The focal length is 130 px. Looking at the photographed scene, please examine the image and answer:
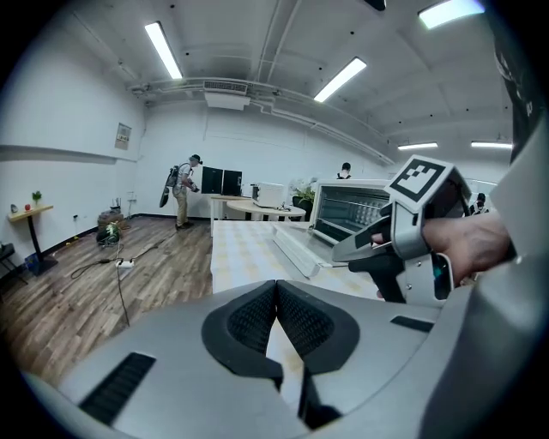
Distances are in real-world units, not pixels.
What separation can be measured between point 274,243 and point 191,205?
11.462 feet

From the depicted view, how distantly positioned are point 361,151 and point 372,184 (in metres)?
5.518

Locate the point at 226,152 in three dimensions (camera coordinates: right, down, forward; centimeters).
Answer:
(-130.7, -173.0, 311.5)

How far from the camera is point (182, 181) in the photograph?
2281mm

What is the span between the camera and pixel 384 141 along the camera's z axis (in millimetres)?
4034

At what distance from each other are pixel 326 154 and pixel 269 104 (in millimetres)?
2351

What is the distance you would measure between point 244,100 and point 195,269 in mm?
3509

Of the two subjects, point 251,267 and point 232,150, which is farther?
point 232,150

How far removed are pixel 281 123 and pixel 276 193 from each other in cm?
304.8

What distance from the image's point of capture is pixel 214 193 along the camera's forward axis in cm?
241.0

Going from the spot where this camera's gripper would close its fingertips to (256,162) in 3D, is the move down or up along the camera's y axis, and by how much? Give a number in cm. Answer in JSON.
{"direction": "up", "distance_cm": 156.3}

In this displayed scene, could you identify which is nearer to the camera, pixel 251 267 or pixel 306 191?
pixel 251 267

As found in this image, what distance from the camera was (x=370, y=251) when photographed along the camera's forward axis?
138mm

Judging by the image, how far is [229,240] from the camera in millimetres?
479

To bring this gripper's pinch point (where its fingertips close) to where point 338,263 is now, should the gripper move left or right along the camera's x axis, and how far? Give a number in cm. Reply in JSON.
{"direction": "right", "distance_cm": 19.8}

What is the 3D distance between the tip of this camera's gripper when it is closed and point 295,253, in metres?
0.268

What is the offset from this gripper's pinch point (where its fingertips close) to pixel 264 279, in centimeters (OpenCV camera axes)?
(-3.5, 9.4, 17.8)

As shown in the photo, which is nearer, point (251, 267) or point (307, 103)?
point (251, 267)

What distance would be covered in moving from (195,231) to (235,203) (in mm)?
1593

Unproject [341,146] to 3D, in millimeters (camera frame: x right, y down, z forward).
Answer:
(2318, -2509, 3957)

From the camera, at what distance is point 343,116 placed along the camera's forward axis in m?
3.336

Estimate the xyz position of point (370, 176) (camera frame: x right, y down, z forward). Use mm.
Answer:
(3923, -1712, 4589)

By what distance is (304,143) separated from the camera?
361.9 cm

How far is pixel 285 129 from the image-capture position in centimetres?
336.9

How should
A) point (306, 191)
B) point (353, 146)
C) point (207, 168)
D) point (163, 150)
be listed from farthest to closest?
1. point (353, 146)
2. point (163, 150)
3. point (207, 168)
4. point (306, 191)

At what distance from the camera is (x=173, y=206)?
300.4cm

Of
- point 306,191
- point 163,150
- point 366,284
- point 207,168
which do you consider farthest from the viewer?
point 163,150
